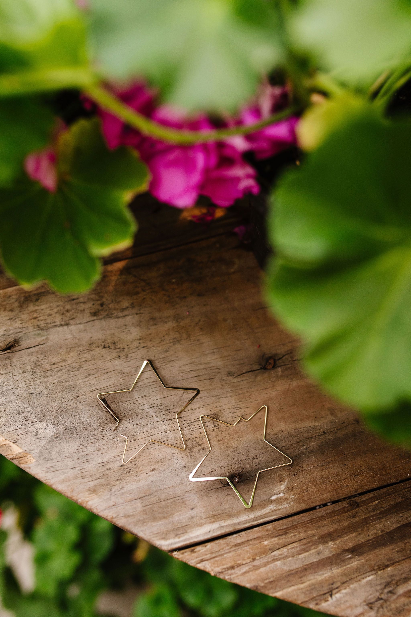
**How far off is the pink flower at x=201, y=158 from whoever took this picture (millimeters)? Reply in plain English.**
From where the picture was taken, the pink flower at x=201, y=158 is about 232 millimetres away.

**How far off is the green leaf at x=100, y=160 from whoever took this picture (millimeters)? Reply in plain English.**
From where the picture was taken, the green leaf at x=100, y=160 is about 251 millimetres away.

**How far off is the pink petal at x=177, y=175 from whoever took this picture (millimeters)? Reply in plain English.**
From where the picture was taken, the pink petal at x=177, y=175 is about 240 millimetres away.

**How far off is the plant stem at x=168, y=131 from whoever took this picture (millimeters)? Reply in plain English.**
From where the picture was taken, the plant stem at x=168, y=131 is about 195 millimetres away.

